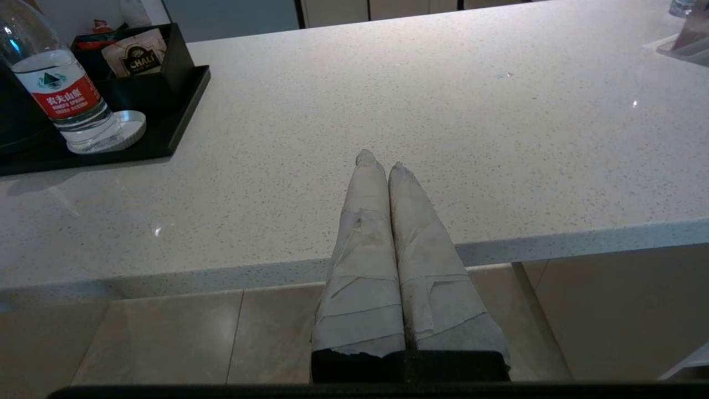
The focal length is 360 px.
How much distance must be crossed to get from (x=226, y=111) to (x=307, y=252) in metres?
0.29

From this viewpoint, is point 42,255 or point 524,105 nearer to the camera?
point 42,255

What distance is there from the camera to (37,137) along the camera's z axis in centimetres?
48.1

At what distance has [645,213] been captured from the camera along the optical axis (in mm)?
300

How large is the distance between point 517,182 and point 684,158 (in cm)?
16.3

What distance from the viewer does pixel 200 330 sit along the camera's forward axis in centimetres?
124.6

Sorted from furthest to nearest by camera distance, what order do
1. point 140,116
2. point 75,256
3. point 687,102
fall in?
point 140,116 > point 687,102 > point 75,256

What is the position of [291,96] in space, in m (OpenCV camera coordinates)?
(-0.093, -0.153, 0.510)

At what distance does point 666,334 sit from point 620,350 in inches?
5.97

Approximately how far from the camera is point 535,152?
36.7cm

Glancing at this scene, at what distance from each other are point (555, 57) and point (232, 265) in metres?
0.51

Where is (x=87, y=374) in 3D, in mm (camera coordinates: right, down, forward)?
(-883, 558, 1163)

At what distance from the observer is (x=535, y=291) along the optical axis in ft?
3.83

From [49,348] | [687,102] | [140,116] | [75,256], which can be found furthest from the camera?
[49,348]

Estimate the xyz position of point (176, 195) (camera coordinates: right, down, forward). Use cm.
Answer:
(-19.3, -0.9, 38.2)

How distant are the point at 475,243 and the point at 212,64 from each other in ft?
1.81

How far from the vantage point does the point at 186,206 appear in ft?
1.21

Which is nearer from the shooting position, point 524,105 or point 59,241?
point 59,241

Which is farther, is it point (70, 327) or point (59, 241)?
point (70, 327)

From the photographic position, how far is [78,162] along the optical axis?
433 millimetres

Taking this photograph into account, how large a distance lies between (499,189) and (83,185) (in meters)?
0.45

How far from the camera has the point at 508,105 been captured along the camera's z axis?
1.425ft

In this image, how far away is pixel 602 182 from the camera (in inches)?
12.94
